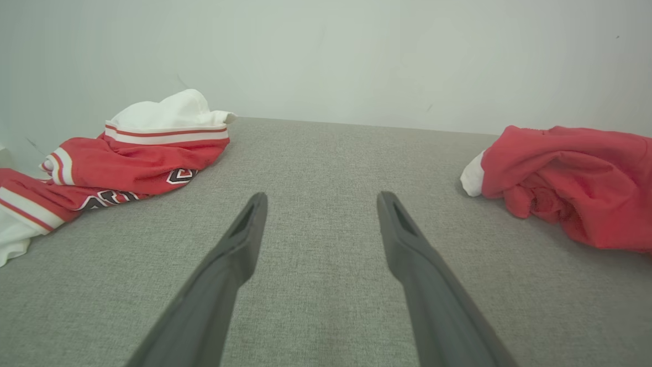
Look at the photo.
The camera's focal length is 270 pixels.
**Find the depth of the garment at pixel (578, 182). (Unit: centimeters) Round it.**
25

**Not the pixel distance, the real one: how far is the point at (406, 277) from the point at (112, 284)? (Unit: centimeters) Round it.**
23

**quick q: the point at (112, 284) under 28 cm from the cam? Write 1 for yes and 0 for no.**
1

